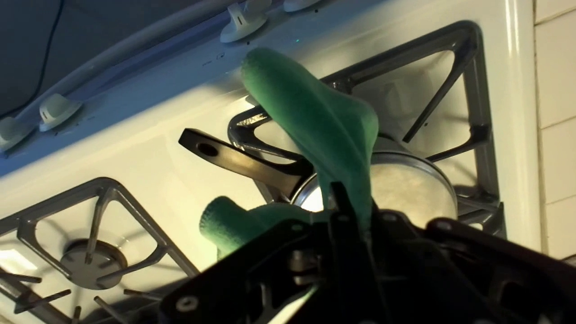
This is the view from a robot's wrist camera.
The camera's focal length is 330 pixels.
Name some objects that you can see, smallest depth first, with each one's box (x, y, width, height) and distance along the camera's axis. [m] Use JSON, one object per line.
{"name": "metal saucepan", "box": [179, 129, 278, 98], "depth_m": 0.278}
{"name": "white gas stove", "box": [0, 0, 540, 324], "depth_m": 0.373}

